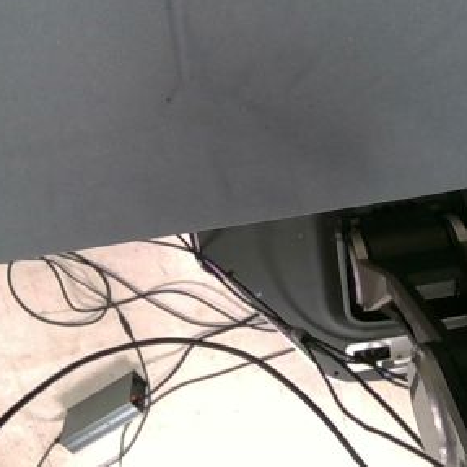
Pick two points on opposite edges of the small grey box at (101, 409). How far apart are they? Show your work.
Physical size: about 10.5 cm
Opposite edges: (92, 394), (113, 429)
Size in pixels = sqrt((113 - 92)^2 + (429 - 394)^2) = 41 px
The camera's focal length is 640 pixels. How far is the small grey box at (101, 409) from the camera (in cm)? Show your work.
Distance = focal length * physical size / size in pixels = 640 * 10.5 / 41 = 163.9 cm
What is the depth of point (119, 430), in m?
1.724
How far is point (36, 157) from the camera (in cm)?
28.8
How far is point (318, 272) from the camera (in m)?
1.082
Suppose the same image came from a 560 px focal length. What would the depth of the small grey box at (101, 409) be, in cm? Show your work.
Distance = focal length * physical size / size in pixels = 560 * 10.5 / 41 = 143.4 cm
